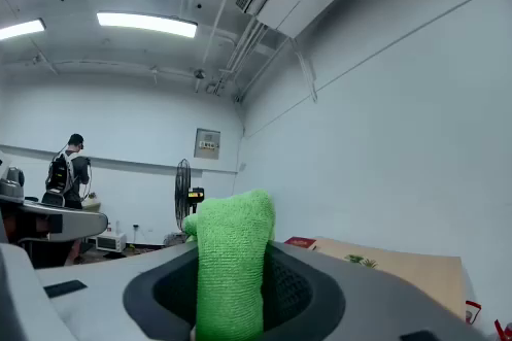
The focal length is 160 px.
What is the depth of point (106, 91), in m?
2.316
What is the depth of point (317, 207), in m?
1.313
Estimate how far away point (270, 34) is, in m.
1.923
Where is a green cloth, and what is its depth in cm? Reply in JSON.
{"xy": [233, 229], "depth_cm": 8.2}
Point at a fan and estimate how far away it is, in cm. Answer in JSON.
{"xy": [188, 196], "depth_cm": 160.5}
